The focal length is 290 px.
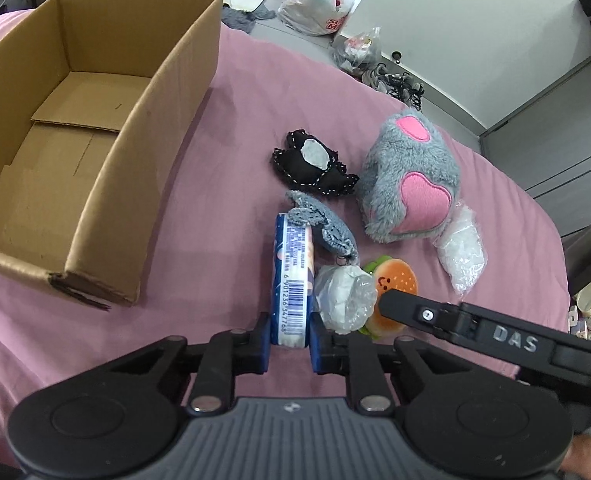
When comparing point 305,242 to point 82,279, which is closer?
point 82,279

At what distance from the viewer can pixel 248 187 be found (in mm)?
200

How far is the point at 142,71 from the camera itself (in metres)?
0.191

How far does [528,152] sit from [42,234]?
150.6cm

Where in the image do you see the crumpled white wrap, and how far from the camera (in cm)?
(342, 298), 15.9 cm

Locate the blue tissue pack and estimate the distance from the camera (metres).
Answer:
[292,280], 0.141 metres

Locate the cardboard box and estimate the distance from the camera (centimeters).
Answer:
[146, 108], 9.6 centimeters

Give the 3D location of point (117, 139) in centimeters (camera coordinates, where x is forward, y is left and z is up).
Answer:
(8.3, 6.2, 3.6)

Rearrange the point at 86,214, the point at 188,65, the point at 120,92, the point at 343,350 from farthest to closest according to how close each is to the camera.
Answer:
the point at 120,92, the point at 188,65, the point at 343,350, the point at 86,214

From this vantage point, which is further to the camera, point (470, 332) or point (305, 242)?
point (305, 242)

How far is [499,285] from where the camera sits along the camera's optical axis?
267 millimetres

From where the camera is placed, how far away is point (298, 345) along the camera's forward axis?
0.133 m

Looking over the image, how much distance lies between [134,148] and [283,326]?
0.104m

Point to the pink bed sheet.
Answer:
(224, 185)

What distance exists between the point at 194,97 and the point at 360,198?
136mm

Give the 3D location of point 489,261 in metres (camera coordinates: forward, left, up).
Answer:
(0.272, -0.218, -0.022)

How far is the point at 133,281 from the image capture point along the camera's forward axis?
0.403ft

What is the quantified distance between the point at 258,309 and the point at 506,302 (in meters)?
0.287

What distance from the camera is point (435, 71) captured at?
1.027m

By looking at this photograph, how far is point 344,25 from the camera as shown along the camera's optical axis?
3.078 feet

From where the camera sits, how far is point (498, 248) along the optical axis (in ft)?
0.936
